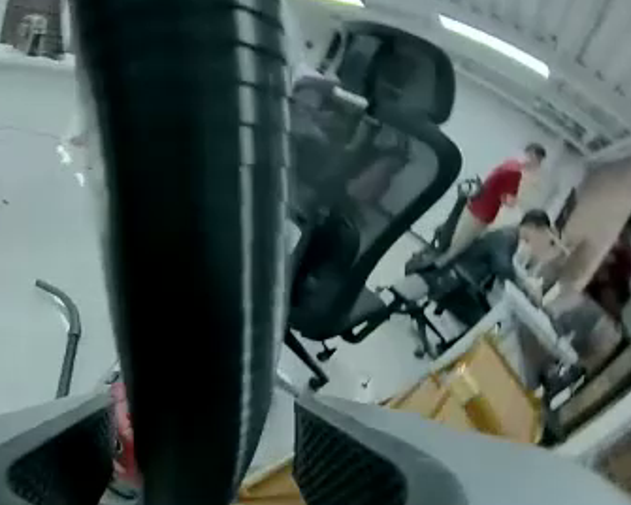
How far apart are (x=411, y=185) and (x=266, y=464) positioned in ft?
3.12

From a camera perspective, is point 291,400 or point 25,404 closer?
point 25,404

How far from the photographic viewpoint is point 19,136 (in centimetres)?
137.6

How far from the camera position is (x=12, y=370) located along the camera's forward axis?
0.50 meters

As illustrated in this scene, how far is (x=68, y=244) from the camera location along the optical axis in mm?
1010

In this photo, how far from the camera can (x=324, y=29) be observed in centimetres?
486.7

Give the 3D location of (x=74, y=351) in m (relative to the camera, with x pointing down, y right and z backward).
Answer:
(0.353, -0.787, -0.697)

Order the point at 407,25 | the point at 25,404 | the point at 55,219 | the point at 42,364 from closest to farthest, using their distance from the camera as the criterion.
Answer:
the point at 25,404
the point at 42,364
the point at 55,219
the point at 407,25

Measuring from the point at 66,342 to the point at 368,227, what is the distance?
103.7 centimetres

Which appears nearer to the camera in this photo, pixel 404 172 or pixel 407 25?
pixel 404 172

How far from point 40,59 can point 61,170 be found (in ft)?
3.08

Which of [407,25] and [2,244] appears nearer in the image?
[2,244]

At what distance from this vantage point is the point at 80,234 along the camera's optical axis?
1097 millimetres

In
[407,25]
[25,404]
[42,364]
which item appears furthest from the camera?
[407,25]

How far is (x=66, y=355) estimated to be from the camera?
26.34 inches

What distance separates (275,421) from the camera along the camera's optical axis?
1.01 meters

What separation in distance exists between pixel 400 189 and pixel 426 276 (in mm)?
1567

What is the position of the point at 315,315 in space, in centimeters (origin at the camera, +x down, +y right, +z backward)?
(18.1, 0.5, -83.9)

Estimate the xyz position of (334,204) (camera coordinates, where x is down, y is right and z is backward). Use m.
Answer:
(-0.127, 0.053, -0.787)

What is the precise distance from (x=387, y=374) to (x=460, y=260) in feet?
2.84

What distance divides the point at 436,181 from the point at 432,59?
243mm

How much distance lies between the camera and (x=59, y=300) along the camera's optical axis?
0.79m

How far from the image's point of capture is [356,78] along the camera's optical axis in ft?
1.93
